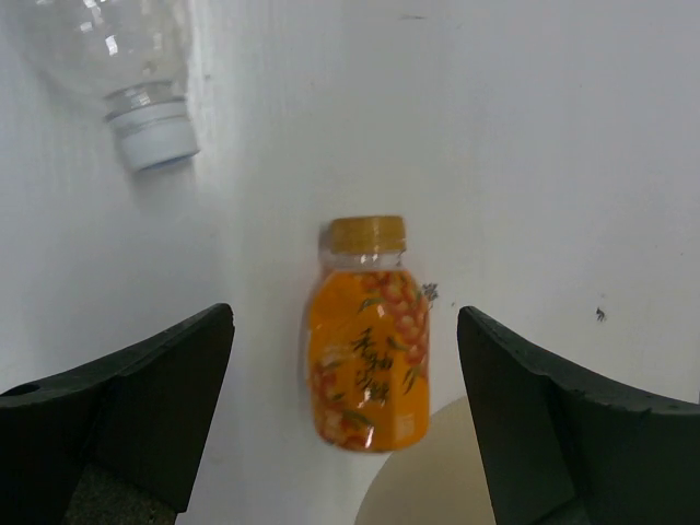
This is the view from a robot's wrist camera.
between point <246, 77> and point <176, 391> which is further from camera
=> Point <246, 77>
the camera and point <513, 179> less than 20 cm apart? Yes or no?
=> No
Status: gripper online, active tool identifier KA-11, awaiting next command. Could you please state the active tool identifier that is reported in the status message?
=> The active tool identifier is KA-11.
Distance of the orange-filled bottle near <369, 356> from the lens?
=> 20.4 cm
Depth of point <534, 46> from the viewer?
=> 28.4 cm
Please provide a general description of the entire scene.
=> The photo shows a pale surface on which a small bottle with an orange label and a yellowish cap lies between two dark gripper fingers. A clear plastic bottle with a white cap is partly visible in the upper left corner. A beige, rounded shape appears at the lower edge, and a few small dark marks are visible on the surface.
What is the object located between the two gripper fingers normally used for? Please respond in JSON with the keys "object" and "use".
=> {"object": "bottle", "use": "holding a beverage for drinking"}
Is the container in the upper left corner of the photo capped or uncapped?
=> Capped
